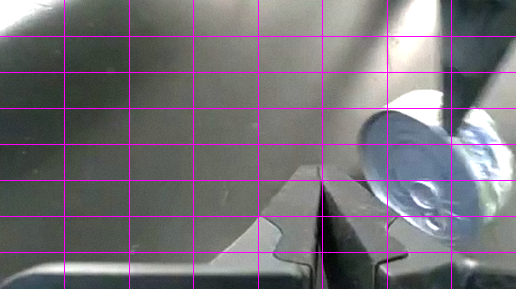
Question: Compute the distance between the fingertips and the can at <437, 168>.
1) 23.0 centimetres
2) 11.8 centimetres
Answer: 2) 11.8 centimetres

